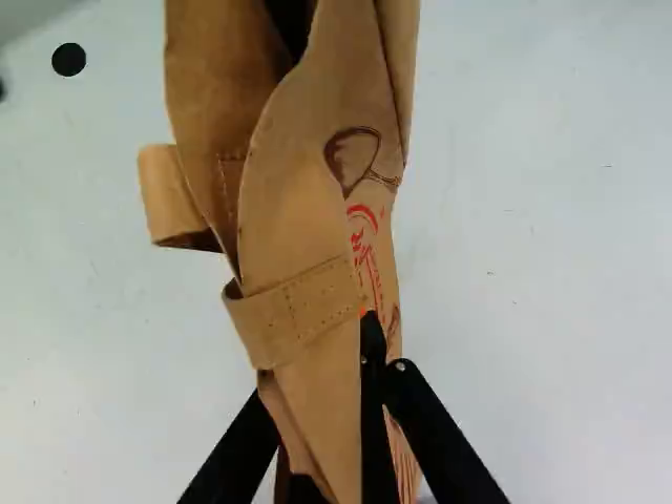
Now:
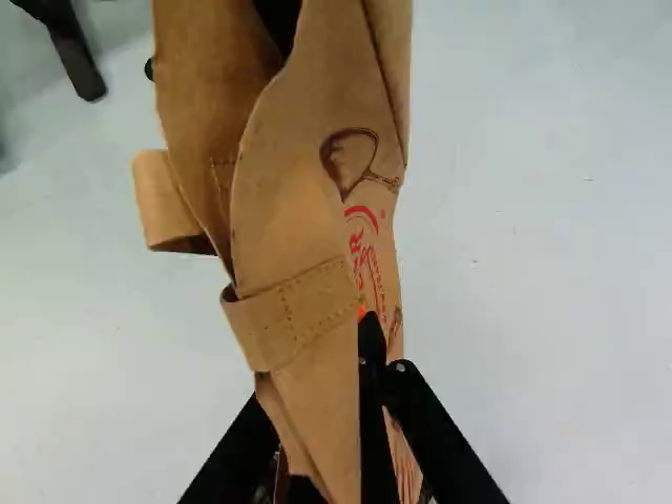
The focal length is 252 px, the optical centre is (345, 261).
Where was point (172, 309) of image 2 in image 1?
[101, 372]
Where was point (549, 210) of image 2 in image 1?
[569, 203]
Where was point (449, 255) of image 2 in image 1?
[459, 268]
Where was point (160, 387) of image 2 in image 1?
[96, 476]
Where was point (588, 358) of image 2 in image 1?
[627, 374]
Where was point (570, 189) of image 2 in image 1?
[590, 177]
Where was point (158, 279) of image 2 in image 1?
[78, 334]
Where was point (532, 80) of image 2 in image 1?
[534, 51]
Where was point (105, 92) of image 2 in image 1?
[4, 96]
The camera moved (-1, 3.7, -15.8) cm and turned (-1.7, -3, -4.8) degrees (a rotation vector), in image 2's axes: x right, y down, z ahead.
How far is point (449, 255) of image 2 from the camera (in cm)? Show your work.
Same point in image 1: (459, 268)
Lens distortion: small
With the camera's turn undone = (459, 268) rotated by (1.7, 3, 4.8) degrees = (474, 271)
Parallax in x = 474 - 449 = 25 px
Pixels from centre = 474 - 345 = 129 px
Depth = (focal length * move right - pixels from centre * move ahead) / parallax = (252 * (-1) - 129 * (-15.8)) / 25 = (-252 - (-2038.2)) / 25 = 1786.2 / 25 = 71.4 cm
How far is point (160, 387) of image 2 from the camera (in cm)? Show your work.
Same point in image 1: (96, 476)
Lens distortion: too large to triangulate
Depth by eye ≈ 69.8 cm
